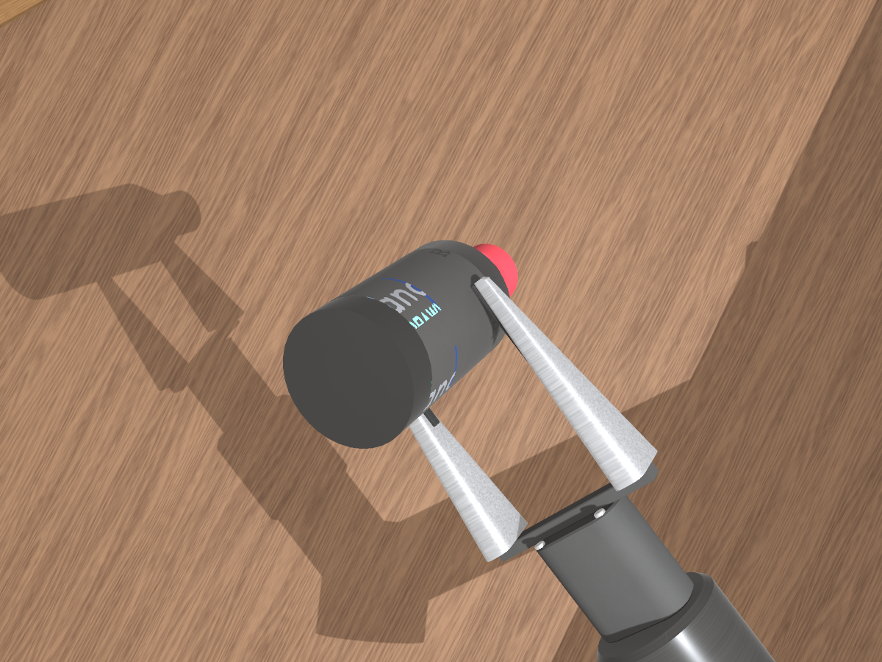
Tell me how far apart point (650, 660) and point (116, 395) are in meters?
1.084

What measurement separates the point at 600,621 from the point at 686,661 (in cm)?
4.1

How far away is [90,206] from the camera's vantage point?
139.2 cm

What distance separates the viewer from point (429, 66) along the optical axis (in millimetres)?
1408

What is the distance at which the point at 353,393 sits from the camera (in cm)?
38.8

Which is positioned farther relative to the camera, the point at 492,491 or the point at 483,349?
the point at 492,491

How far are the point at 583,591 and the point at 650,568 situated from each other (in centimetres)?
3.2

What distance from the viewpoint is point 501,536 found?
0.452 m

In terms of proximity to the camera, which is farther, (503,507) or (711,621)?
(503,507)

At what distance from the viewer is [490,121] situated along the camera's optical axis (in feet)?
4.598

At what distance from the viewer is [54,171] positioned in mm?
1396

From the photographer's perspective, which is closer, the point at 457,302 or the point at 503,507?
the point at 457,302

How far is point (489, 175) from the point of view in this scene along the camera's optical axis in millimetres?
1396

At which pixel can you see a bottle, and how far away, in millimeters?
(395, 342), 372 millimeters

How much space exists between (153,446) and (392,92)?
567 millimetres

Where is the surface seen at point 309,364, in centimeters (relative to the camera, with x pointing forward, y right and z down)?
(39.3, -5.0, 1.3)

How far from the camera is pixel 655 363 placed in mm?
1375

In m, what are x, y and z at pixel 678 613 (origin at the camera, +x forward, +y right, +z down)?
(0.425, 0.097, 0.115)
